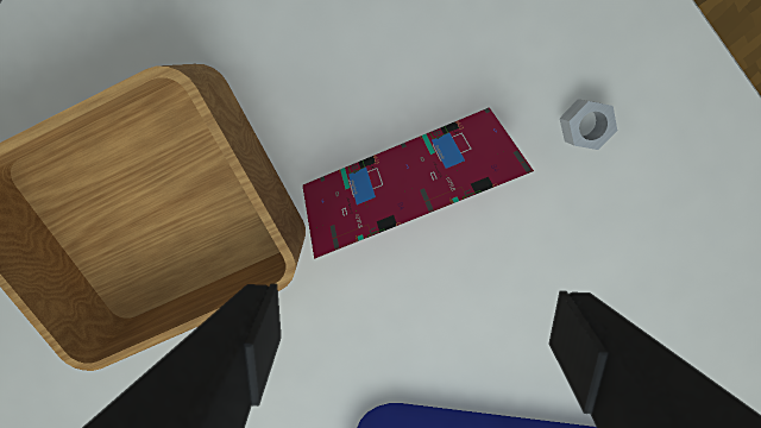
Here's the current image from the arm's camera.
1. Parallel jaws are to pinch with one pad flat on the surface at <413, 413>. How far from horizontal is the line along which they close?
0 deg
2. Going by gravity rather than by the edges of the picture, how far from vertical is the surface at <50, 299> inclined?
0 deg
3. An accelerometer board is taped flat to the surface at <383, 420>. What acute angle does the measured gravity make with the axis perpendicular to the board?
90 deg
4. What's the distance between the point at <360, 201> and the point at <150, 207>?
0.161m
